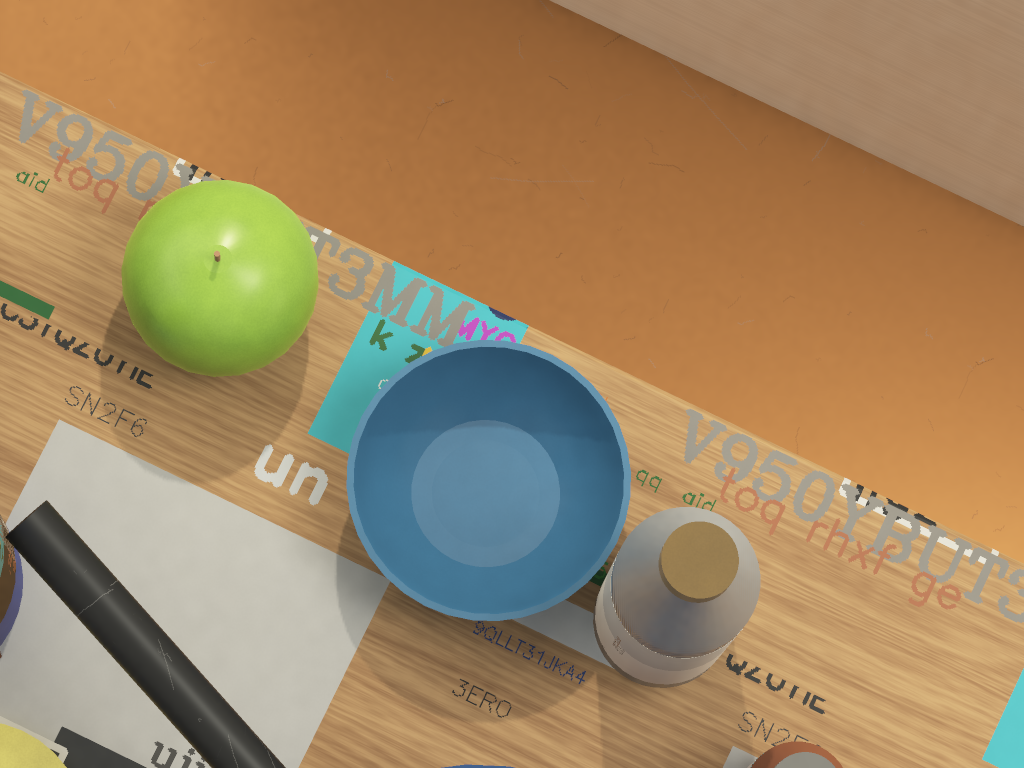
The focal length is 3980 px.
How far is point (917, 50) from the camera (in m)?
2.226
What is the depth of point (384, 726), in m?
1.700
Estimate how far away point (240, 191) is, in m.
1.675
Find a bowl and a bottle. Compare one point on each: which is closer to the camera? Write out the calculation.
Bowl: at (488, 480), depth ~ 171.8 cm
Bottle: at (676, 596), depth ~ 154.0 cm
Depths: 154.0 < 171.8
Closer: bottle
